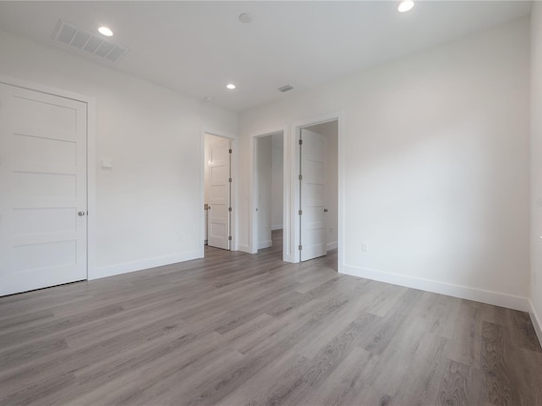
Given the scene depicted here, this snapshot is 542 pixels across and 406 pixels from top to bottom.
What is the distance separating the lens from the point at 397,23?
2649 millimetres

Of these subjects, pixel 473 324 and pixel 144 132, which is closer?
pixel 473 324

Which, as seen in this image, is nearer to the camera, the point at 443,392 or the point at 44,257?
the point at 443,392

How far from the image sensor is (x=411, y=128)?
3.21m

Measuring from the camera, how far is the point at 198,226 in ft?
15.5

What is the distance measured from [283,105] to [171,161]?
7.37ft

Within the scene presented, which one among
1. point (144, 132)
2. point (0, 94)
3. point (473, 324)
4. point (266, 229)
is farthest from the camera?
point (266, 229)

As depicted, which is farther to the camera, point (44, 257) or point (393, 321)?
point (44, 257)

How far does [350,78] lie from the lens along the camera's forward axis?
375 cm

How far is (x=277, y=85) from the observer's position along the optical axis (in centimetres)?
410

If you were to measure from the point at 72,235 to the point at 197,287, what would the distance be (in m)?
1.79

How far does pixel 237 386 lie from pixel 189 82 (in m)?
4.04

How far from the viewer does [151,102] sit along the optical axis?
401 centimetres

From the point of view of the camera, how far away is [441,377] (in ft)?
5.32

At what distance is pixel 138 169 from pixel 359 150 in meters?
3.34

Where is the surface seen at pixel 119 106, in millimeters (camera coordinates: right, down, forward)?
(-2235, -1431, 3681)

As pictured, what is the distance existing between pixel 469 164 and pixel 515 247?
0.96 m

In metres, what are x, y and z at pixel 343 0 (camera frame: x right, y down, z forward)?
(0.66, -1.87, 2.33)

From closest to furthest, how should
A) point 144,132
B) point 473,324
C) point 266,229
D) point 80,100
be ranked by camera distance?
point 473,324 → point 80,100 → point 144,132 → point 266,229

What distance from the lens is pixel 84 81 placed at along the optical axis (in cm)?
334

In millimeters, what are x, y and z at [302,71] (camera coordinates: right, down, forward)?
(440, -1900, 3635)

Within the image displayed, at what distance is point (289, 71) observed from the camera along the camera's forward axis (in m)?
3.63

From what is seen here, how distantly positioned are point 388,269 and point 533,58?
260 cm
